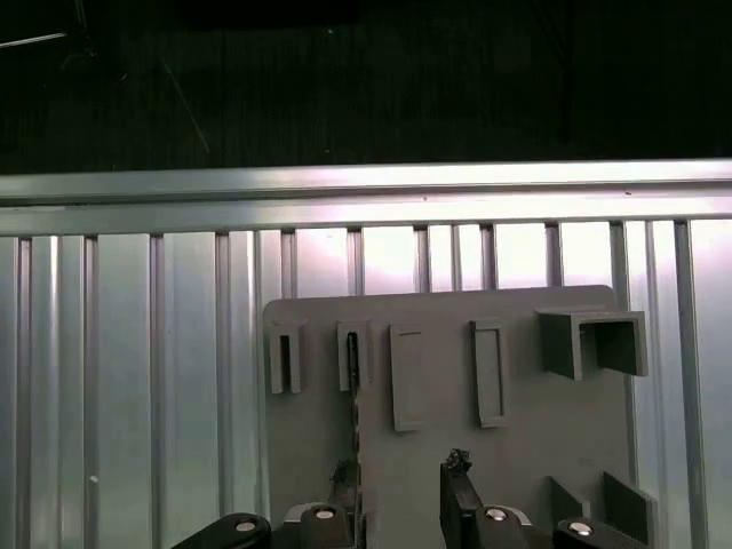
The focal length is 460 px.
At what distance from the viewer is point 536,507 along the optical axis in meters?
0.26

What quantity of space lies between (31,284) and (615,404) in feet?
1.15

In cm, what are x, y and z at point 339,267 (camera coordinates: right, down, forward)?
(-1.5, -0.8, 27.0)

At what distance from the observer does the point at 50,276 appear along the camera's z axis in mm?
267

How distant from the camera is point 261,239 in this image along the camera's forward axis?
0.27 meters

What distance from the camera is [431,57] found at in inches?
40.96

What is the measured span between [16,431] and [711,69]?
1.41 metres

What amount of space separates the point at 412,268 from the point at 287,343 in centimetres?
8.5

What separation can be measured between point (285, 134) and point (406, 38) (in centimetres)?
36.0

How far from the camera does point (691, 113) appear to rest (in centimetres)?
103.7

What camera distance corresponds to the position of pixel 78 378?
0.27m

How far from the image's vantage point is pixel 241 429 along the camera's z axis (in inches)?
10.44

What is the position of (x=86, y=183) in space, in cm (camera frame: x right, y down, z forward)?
(-16.6, -5.8, 26.9)

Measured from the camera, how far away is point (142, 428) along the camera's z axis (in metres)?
0.27

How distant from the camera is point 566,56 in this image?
1041 mm

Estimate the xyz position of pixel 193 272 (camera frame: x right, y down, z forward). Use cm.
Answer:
(-10.1, -0.5, 26.9)

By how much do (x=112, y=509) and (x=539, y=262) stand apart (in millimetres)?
292

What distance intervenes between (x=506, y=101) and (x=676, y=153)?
0.41m

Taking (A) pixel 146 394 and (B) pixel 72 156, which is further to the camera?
(B) pixel 72 156

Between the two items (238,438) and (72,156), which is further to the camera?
(72,156)

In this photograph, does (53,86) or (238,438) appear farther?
(53,86)
